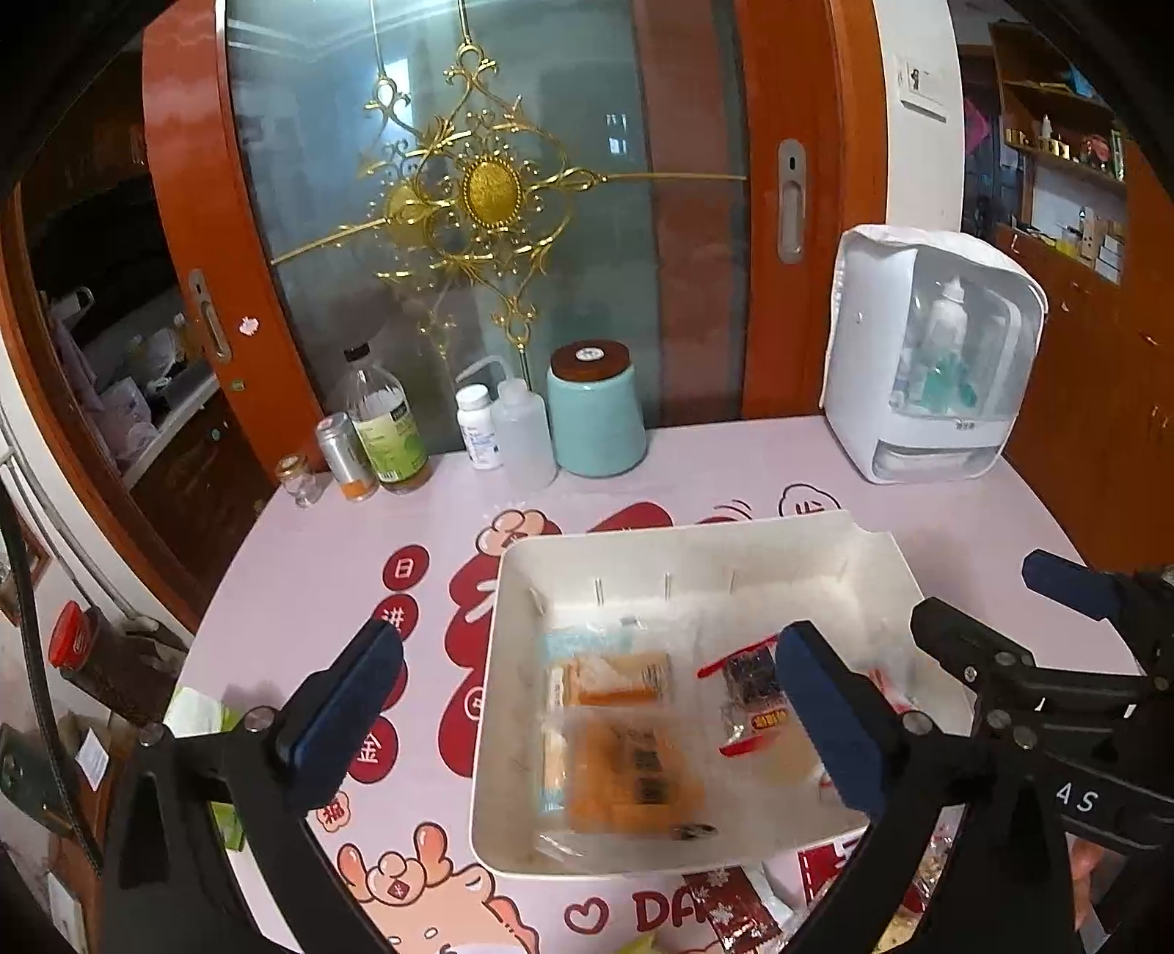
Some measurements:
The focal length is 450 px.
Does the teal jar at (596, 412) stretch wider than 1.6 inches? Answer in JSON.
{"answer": true}
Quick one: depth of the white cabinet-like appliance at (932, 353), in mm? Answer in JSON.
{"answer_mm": 363}
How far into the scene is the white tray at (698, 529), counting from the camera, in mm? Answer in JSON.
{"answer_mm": 335}
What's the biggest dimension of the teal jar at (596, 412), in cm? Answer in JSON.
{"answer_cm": 15.8}
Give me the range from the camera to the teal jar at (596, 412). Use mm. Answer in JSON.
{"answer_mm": 468}
